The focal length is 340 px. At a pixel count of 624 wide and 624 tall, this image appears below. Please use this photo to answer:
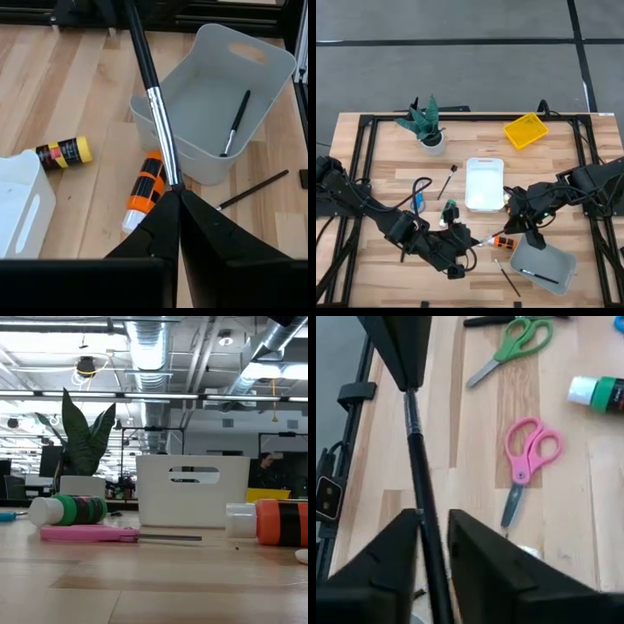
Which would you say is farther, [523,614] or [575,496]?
[575,496]

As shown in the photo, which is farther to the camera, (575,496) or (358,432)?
(358,432)

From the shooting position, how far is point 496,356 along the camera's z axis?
425 mm

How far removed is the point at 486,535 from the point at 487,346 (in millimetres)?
400

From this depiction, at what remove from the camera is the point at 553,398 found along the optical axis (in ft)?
1.297

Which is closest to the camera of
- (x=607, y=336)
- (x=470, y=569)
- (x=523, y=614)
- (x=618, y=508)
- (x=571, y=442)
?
(x=523, y=614)

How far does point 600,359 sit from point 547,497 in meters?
0.169

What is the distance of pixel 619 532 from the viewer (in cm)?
32.8

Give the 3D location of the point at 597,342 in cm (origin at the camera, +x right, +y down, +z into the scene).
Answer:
(13.9, -14.4, 41.1)

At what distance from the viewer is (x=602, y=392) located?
0.350 m

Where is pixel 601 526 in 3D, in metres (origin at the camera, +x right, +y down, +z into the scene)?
(0.115, 0.050, 0.333)

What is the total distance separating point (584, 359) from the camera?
15.99 inches

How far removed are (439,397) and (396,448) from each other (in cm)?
8.6

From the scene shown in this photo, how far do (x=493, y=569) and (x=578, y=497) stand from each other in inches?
11.57

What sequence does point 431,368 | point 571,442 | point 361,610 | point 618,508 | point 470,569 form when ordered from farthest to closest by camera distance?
point 431,368
point 571,442
point 618,508
point 470,569
point 361,610

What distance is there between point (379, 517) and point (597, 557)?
0.729 feet

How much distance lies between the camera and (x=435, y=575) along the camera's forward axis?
0.093 metres

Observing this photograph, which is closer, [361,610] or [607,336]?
[361,610]

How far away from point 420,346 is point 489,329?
0.327 metres

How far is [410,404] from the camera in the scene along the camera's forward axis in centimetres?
15.2

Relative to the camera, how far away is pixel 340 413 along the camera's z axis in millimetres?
1565

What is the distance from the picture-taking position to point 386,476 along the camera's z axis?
0.401 metres

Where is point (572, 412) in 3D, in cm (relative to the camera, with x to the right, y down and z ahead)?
(10.5, -6.2, 38.4)
